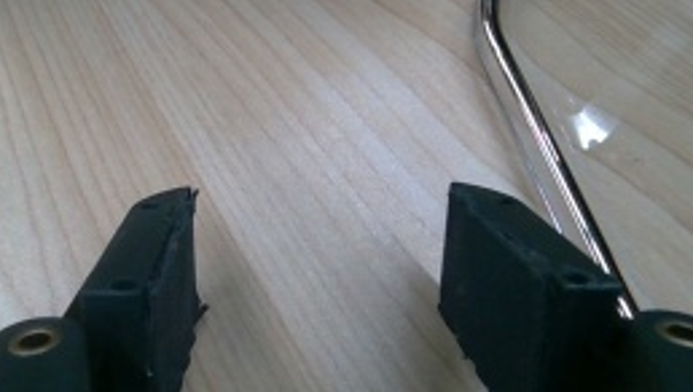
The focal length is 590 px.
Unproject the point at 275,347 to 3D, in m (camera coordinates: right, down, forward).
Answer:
(-0.013, 0.027, 0.104)

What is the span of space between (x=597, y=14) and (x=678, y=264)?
69 millimetres

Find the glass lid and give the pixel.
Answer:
[672,28]

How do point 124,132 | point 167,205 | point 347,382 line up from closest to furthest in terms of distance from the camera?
point 167,205 → point 347,382 → point 124,132

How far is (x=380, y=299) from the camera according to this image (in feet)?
0.36

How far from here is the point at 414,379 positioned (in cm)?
10.4

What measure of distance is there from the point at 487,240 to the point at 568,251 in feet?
0.03

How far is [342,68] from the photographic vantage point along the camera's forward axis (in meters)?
0.14

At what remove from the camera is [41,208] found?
113 millimetres

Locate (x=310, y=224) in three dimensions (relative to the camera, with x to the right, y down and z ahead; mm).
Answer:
(-8, 6, 117)

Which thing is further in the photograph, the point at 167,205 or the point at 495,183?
the point at 495,183

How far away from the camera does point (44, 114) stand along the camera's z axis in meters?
0.12

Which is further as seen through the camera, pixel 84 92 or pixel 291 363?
pixel 84 92

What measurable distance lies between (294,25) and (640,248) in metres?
0.09

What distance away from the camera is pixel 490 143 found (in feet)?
0.43

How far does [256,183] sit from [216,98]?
25 millimetres

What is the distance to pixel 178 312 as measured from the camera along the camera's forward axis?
75mm

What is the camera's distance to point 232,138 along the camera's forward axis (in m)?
0.13
